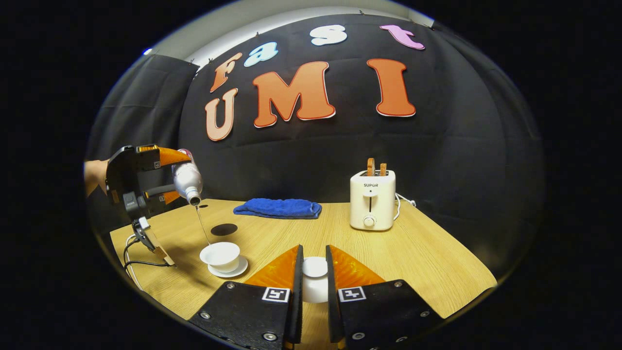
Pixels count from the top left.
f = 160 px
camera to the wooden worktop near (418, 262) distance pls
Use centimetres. 21.0 centimetres
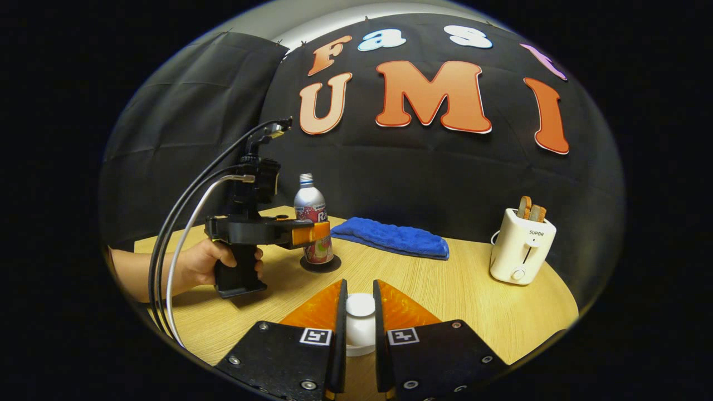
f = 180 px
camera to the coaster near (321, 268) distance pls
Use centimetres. 36.3 centimetres
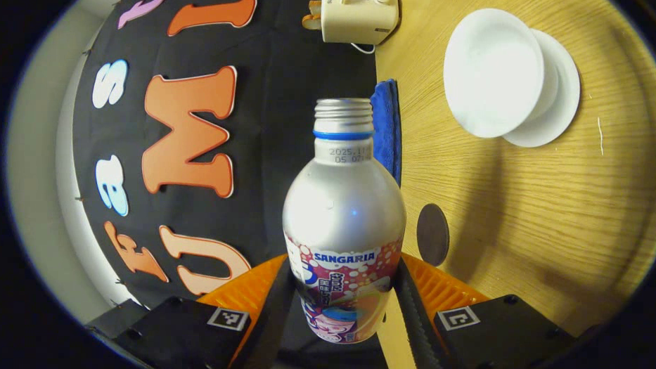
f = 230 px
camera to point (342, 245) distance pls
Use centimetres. 9.1 centimetres
